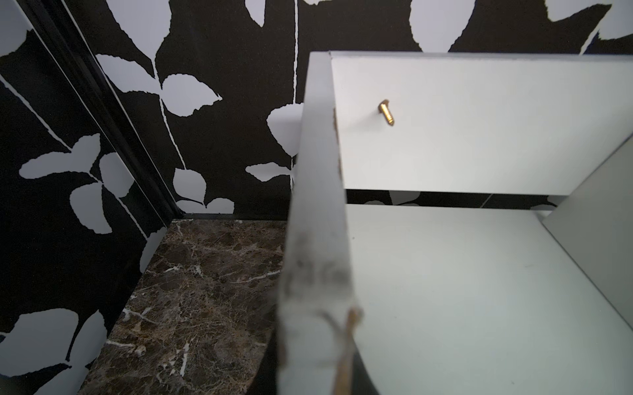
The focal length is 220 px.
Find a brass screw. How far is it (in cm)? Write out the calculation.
Position in the image: (387, 112)
Opposite edges: (382, 101), (389, 124)
Apparent span = √((389 - 382)² + (124 - 101)²) = 24 px
Actual span ≈ 1.3 cm
Depth = focal length × actual span / apparent span = 220 × 1.3 / 24 = 11.9 cm
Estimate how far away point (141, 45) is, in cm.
31.6
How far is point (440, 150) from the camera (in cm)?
14.4
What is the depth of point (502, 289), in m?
0.142
